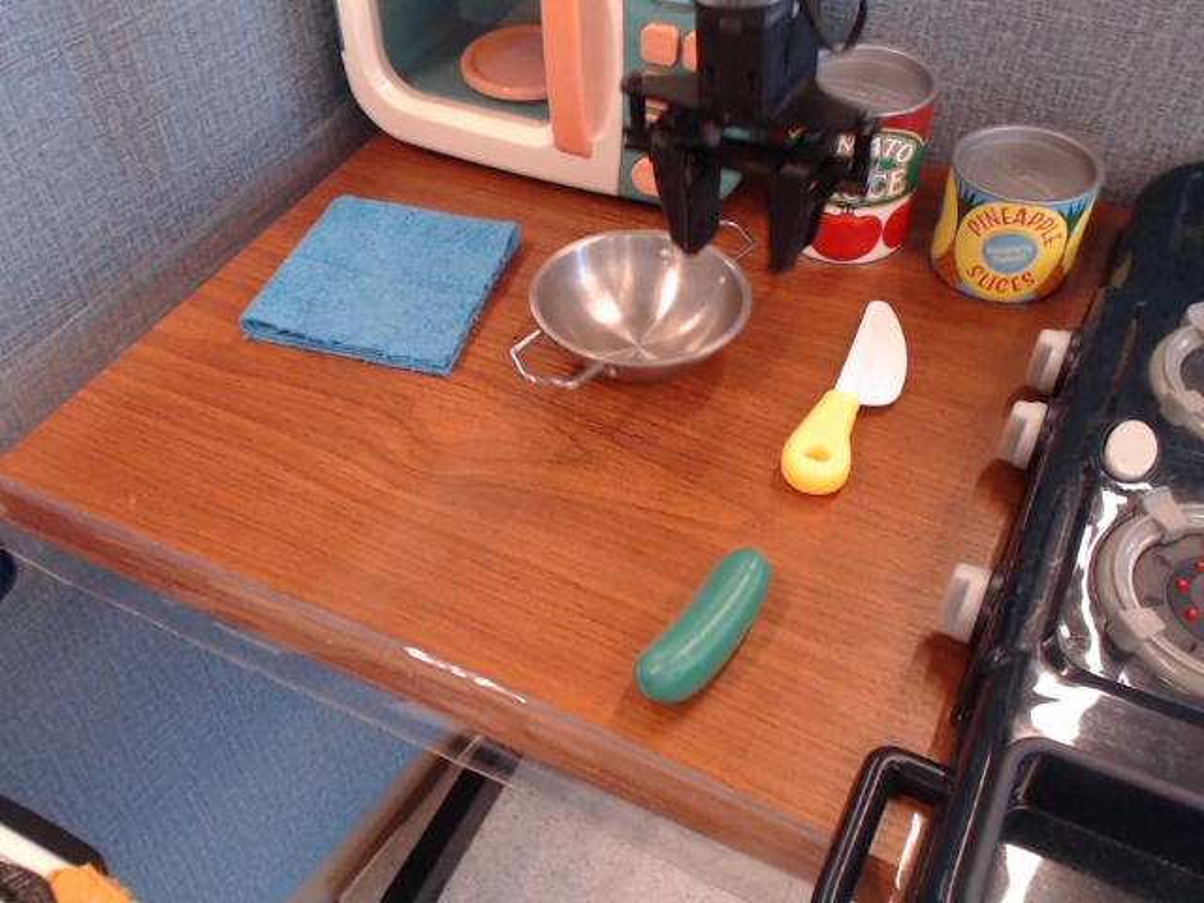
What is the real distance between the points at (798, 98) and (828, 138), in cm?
1.8
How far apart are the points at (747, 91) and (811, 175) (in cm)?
3.8
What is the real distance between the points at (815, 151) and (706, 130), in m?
0.051
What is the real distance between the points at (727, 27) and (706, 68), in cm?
1.8
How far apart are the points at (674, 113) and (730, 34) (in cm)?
5.1
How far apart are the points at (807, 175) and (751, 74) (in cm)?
4.1
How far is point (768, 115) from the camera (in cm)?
41.1
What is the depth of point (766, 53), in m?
0.396
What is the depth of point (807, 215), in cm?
42.5
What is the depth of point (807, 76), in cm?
43.2
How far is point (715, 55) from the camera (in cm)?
40.5
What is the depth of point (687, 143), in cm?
43.9
